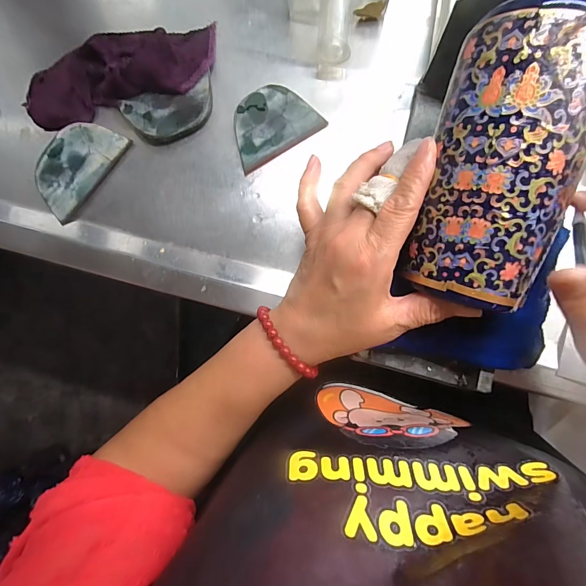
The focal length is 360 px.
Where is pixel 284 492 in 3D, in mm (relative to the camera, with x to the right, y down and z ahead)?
(-5, 113, 203)

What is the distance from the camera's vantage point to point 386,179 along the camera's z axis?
0.750 feet

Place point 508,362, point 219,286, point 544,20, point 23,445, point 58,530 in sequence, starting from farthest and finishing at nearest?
point 23,445 > point 219,286 > point 508,362 > point 58,530 > point 544,20

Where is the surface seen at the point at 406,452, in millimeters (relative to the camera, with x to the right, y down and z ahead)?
(72, 101, 226)

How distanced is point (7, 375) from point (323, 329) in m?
1.047

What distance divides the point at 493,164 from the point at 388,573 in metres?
0.209

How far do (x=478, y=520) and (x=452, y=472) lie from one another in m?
0.032

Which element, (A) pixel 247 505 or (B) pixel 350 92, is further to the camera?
(B) pixel 350 92

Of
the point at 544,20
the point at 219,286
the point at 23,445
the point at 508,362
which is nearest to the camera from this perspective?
the point at 544,20

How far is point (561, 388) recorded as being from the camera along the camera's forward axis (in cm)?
29.2

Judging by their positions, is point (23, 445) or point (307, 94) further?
point (23, 445)

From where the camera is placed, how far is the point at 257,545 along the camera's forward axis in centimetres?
17.5

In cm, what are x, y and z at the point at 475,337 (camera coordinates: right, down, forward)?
(13.5, 3.3, 26.5)

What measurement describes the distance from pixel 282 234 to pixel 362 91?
6.02 inches

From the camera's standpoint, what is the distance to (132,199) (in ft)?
1.102

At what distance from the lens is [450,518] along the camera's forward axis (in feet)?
0.623

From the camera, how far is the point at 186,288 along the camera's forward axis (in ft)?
1.034

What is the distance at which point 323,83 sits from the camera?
330 millimetres

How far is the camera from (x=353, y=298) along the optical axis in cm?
22.0

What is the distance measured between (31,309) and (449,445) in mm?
1058

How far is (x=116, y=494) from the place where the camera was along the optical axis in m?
0.227

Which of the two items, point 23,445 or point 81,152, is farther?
point 23,445

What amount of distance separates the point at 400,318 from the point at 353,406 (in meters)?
0.114
